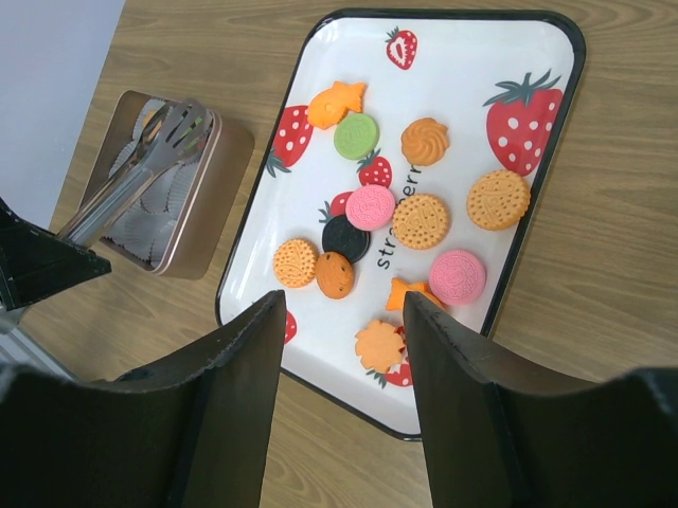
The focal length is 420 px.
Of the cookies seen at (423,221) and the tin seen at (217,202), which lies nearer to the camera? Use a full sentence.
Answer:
Measured from the camera, the closer of the cookies seen at (423,221) and the tin seen at (217,202) is the cookies.
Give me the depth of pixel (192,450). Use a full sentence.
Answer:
Seen from the camera, pixel (192,450) lies at a depth of 6.4 centimeters.
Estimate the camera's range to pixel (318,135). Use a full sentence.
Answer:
The distance between the lens and pixel (318,135) is 41.5 centimeters.
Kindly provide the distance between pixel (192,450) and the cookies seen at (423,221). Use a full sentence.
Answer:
The vector from pixel (192,450) to the cookies seen at (423,221) has a length of 29.7 centimeters.
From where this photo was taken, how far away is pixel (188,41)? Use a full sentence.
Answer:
The range from the camera to pixel (188,41) is 54.0 centimeters.
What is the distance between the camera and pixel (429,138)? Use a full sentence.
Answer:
Pixel (429,138) sits 34.9 centimeters from the camera.
